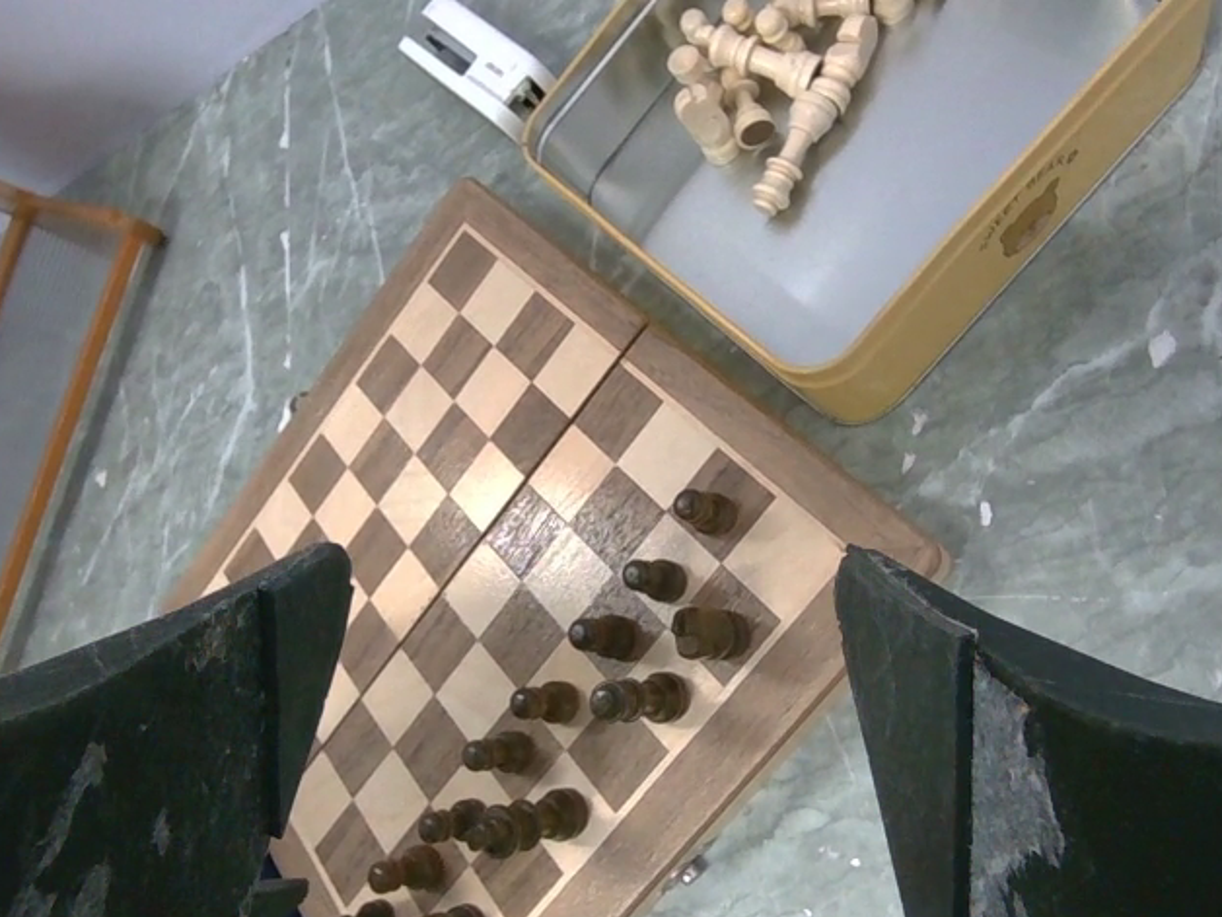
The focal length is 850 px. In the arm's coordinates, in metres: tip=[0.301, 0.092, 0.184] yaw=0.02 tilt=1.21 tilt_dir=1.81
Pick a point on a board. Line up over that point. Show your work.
Board: at (508, 423)
Going straight down, the gripper lands at: (855, 637)
Error right in the image: about -0.134 m
Error up in the image: about 0.093 m
Image right, in the arm's axes = (cos(yaw), sin(yaw)) = (cos(0.02), sin(0.02)) = (1.000, 0.020)
Image up, in the arm's axes = (-sin(yaw), cos(yaw)) = (-0.020, 1.000)
Move = error right * image right + error up * image up = -0.134 * (1.000, 0.020) + 0.093 * (-0.020, 1.000) = (-0.136, 0.090) m
New position = tip + move = (0.301, 0.092) + (-0.136, 0.090) = (0.165, 0.182) m
Distance to move = sqrt((-0.136)^2 + 0.090^2) = 0.163 m
Lined up before the move (within 0.02 m)? 0.163 >= 0.02, so no
